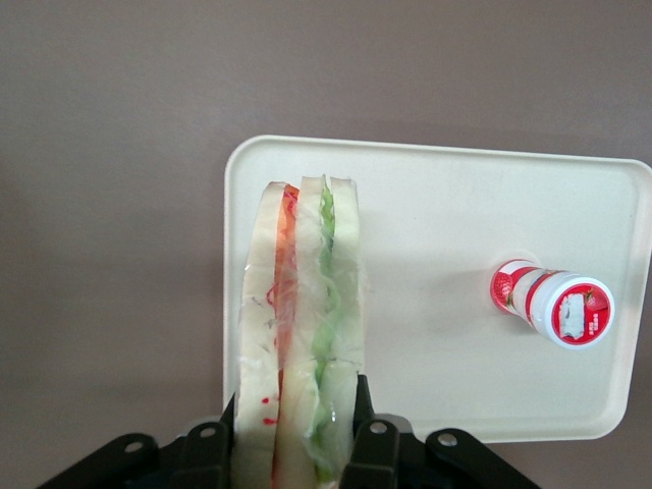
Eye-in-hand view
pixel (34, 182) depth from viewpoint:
30 cm.
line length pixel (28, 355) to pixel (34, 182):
14 cm.
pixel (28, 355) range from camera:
32 cm.
